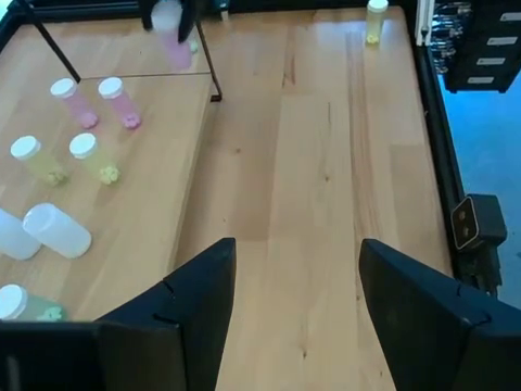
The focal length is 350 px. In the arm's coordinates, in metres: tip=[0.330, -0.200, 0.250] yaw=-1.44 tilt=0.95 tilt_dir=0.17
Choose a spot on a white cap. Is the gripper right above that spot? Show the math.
White cap: at (5, 305)
Going straight down, the gripper lands at: (293, 377)
Error right in the image ≈ -0.222 m
Error up in the image ≈ 0.038 m
Image right, in the arm's axes = (cos(yaw), sin(yaw)) = (cos(-1.44), sin(-1.44)) = (0.130, -0.991)
Image up, in the arm's axes = (-sin(yaw), cos(yaw)) = (0.991, 0.130)
Move = error right · image right + error up · image up = -0.222 · (0.130, -0.991) + 0.038 · (0.991, 0.130) = (0.009, 0.225) m
Goal = tip + move = (0.330, -0.200) + (0.009, 0.225) = (0.339, 0.025) m
Length of the move = √(0.009² + 0.225²) = 0.225 m
Lined up (within 0.02 m)? 0.225 ≥ 0.02, so no
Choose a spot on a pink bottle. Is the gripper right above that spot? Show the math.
Pink bottle: at (63, 88)
Going straight down, the gripper lands at: (293, 377)
Error right in the image ≈ -0.251 m
Error up in the image ≈ 0.283 m
Image right, in the arm's axes = (cos(yaw), sin(yaw)) = (cos(-1.44), sin(-1.44)) = (0.130, -0.991)
Image up, in the arm's axes = (-sin(yaw), cos(yaw)) = (0.991, 0.130)
Move = error right · image right + error up · image up = -0.251 · (0.130, -0.991) + 0.283 · (0.991, 0.130) = (0.248, 0.286) m
Goal = tip + move = (0.330, -0.200) + (0.248, 0.286) = (0.578, 0.086) m
Length of the move = √(0.248² + 0.286²) = 0.379 m
Lined up (within 0.02 m)? 0.379 ≥ 0.02, so no
